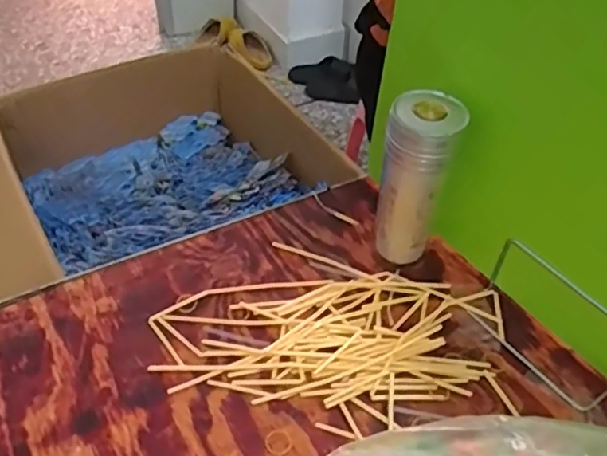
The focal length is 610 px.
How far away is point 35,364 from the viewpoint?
56.6cm

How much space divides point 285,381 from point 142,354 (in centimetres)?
13.7

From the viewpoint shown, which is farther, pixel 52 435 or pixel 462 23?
pixel 462 23

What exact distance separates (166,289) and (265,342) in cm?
11.9

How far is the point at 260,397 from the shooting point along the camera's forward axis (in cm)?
54.3

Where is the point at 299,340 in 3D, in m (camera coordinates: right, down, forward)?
(-0.003, 0.106, 0.578)

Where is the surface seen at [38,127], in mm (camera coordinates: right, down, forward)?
(-450, -170, 1044)

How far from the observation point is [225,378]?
1.829ft

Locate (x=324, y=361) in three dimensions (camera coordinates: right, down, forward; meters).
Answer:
(0.019, 0.122, 0.561)

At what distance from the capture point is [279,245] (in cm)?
67.6

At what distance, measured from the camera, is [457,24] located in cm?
63.6

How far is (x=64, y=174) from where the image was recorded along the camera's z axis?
1106 mm

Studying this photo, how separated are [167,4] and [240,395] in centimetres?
183.4

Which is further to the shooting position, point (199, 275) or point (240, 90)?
point (240, 90)

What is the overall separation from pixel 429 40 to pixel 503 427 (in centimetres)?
39.2

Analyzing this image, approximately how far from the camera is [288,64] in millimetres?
1986

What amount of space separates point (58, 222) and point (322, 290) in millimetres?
594

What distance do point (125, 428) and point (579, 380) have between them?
16.27 inches

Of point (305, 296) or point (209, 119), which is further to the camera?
point (209, 119)

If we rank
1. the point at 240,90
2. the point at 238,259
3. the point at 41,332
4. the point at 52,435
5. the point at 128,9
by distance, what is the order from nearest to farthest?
the point at 52,435
the point at 41,332
the point at 238,259
the point at 240,90
the point at 128,9

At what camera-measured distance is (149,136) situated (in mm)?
1173

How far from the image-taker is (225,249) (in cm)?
66.8

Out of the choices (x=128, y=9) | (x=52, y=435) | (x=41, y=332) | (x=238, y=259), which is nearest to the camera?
(x=52, y=435)
